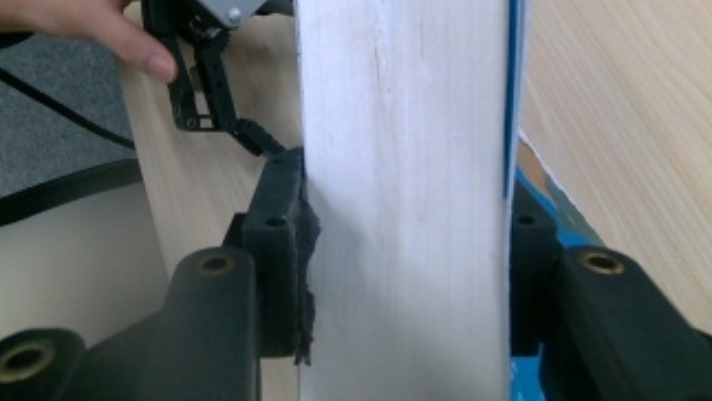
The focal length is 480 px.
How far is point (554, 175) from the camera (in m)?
0.30
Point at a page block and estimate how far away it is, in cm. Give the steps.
Pixel: (404, 168)
Edges: (305, 158), (512, 158)
Apparent size = 512 - 305 = 207 px
True size ≈ 3.6 cm
Depth = focal length × true size / apparent size = 480 × 3.6 / 207 = 8.3 cm
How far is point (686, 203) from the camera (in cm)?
29.2
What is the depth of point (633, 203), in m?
0.29
